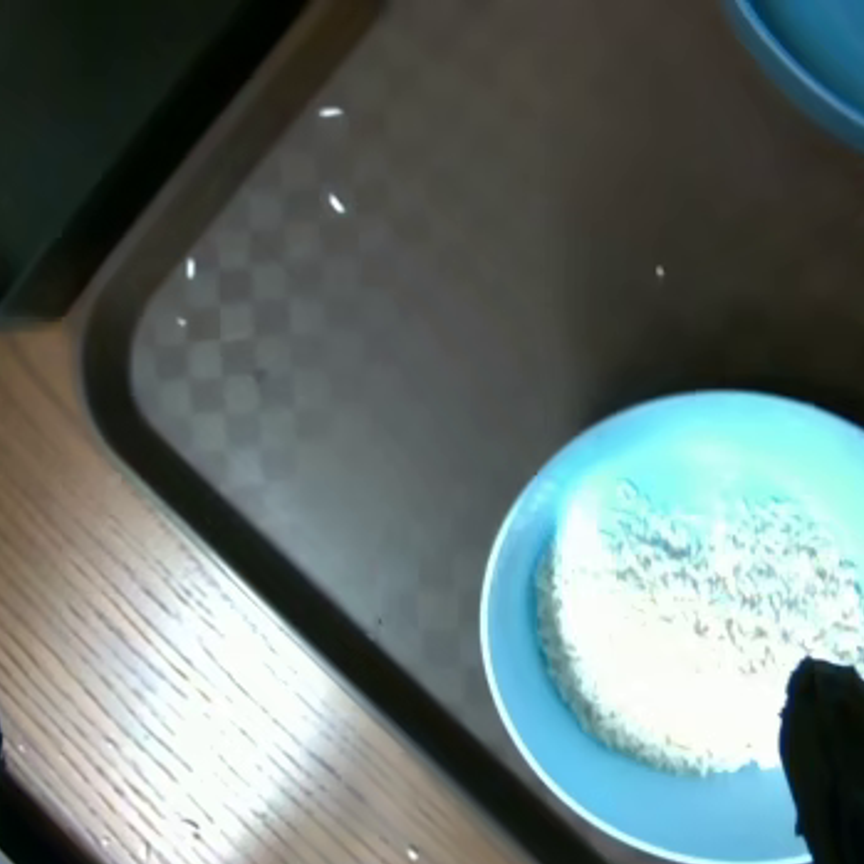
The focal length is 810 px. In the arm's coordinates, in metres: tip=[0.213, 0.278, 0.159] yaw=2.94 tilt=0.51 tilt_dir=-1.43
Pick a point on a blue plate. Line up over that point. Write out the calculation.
Blue plate: pixel (701, 446)
Spot straight below the gripper: (470, 574)
Error right in the picture ≈ 0.068 m
Error up in the picture ≈ 0.040 m
Picture right, in the arm's axes = (cos(yaw), sin(yaw)) = (cos(2.94), sin(2.94)) = (-0.980, 0.200)
Picture up, in the arm's axes = (-sin(yaw), cos(yaw)) = (-0.200, -0.980)
Move = error right × picture right + error up × picture up = 0.068 × (-0.980, 0.200) + 0.040 × (-0.200, -0.980) = (-0.075, -0.026) m
Target = tip + move = (0.213, 0.278) + (-0.075, -0.026) = (0.138, 0.252) m
Distance to move = √((-0.075)² + (-0.026)²) = 0.079 m
Lined up to begin with (within 0.02 m)? 0.079 ≥ 0.02, so no
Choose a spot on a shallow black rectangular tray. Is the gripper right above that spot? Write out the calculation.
Shallow black rectangular tray: pixel (40, 100)
Spot straight below the gripper: (470, 574)
Error right in the picture ≈ -0.155 m
Error up in the picture ≈ 0.167 m
Picture right, in the arm's axes = (cos(yaw), sin(yaw)) = (cos(2.94), sin(2.94)) = (-0.980, 0.200)
Picture up, in the arm's axes = (-sin(yaw), cos(yaw)) = (-0.200, -0.980)
Move = error right × picture right + error up × picture up = -0.155 × (-0.980, 0.200) + 0.167 × (-0.200, -0.980) = (0.118, -0.195) m
Target = tip + move = (0.213, 0.278) + (0.118, -0.195) = (0.331, 0.083) m
Distance to move = √(0.118² + (-0.195)²) = 0.228 m
Lined up (within 0.02 m)? 0.228 ≥ 0.02, so no
